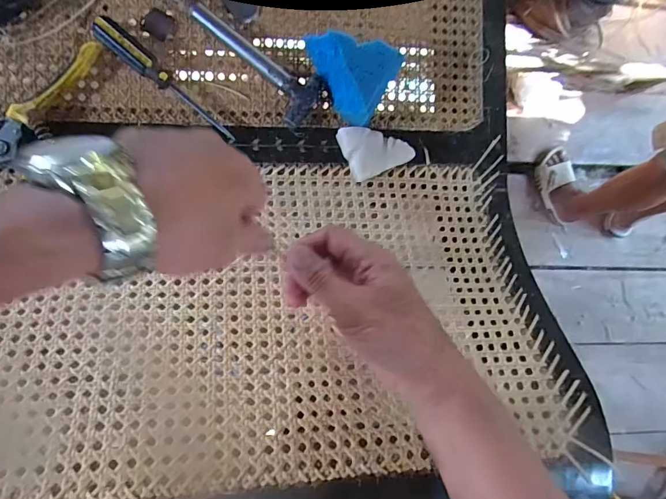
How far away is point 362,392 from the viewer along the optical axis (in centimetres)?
35.2

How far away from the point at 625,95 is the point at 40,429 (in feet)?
5.977

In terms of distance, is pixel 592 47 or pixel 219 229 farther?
pixel 592 47

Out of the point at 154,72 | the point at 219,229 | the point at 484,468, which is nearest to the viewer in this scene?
the point at 219,229

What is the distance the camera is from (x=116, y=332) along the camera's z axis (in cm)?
33.4

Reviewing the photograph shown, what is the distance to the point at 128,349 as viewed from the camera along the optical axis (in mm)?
329

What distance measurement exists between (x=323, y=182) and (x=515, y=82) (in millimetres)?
1175

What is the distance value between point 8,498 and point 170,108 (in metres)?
0.360

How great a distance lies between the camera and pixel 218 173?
8.27 inches

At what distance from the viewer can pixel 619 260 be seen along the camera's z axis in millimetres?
1411

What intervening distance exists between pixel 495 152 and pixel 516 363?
9.53 inches

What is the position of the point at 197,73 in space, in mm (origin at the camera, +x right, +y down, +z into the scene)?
(-145, -187, 420)

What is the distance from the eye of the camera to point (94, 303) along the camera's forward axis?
34.1 cm

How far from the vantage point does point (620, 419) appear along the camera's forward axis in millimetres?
1426

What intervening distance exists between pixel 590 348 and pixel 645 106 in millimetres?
821

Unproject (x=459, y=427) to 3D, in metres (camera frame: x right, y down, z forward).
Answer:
(0.079, 0.113, 0.265)

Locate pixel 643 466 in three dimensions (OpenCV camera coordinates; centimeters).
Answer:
(104.5, 73.6, 147.2)

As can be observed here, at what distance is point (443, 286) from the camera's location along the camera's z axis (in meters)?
0.423

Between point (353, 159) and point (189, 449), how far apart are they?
315 mm

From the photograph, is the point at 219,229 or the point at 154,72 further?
the point at 154,72

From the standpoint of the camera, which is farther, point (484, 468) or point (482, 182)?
point (482, 182)

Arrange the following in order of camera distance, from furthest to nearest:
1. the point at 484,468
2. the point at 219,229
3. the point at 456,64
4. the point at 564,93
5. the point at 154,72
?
the point at 564,93, the point at 456,64, the point at 154,72, the point at 484,468, the point at 219,229

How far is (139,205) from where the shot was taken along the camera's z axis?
17.1cm
